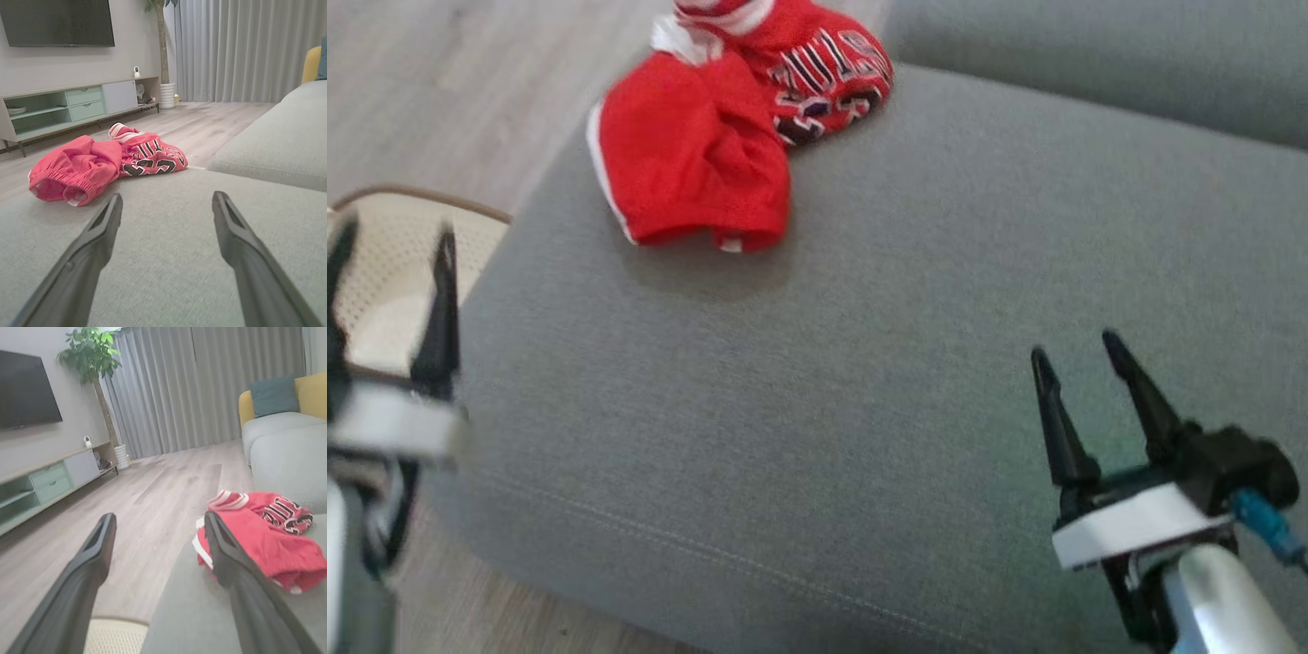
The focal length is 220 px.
Find the depth of the point at (107,591). Use feet. No need to be exact. Answer in JSON.
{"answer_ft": 3}
I'm wondering how far the point at (57,605) is from the red cloth seen at (276,549). Use feet. No need to be exact. Answer in JSON.
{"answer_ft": 1}
Distance of the point at (107,591) relative to the garment seen at (283,508) (feet)? No need to be exact. Answer in JSON.
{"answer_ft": 3}
